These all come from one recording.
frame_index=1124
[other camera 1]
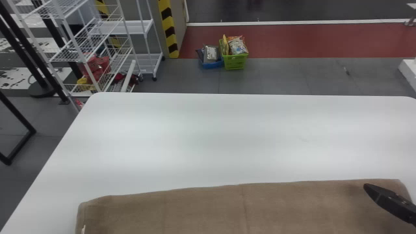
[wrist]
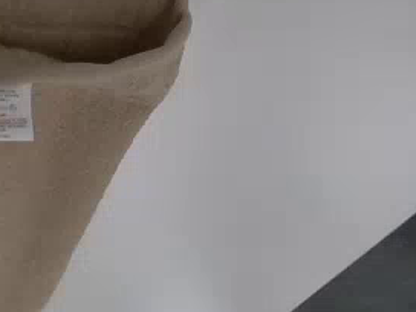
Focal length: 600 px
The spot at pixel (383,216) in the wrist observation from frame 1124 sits 653 mm from the camera.
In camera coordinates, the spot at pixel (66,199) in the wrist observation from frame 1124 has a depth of 375 mm.
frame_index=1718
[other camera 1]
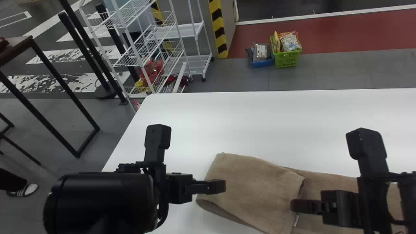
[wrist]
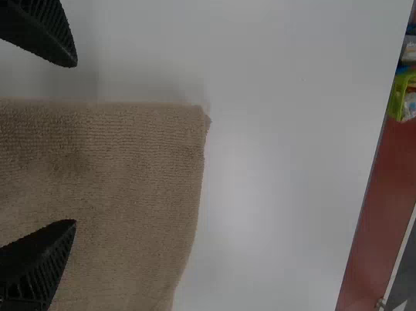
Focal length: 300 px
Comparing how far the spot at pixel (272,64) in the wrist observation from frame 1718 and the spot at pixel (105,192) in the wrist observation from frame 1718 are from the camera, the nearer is the spot at pixel (105,192) in the wrist observation from frame 1718.
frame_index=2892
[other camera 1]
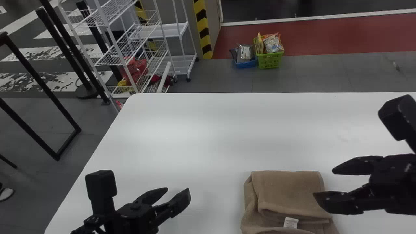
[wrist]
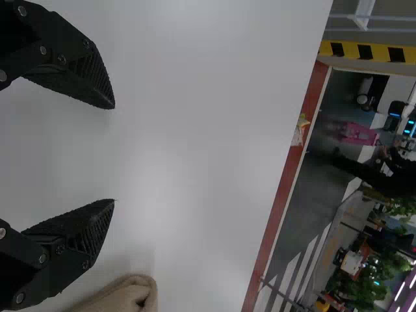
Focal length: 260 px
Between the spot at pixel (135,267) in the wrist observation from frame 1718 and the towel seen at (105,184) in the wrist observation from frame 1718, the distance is 89 mm.
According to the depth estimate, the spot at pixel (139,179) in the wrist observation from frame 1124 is 413 mm from the camera.
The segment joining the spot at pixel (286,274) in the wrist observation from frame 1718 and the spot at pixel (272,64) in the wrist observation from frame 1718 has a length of 310 mm.
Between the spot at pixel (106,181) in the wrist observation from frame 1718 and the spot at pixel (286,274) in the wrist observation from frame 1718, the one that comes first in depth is the spot at pixel (106,181) in the wrist observation from frame 1718.
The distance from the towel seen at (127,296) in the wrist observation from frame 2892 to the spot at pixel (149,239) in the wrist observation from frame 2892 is 69 mm.
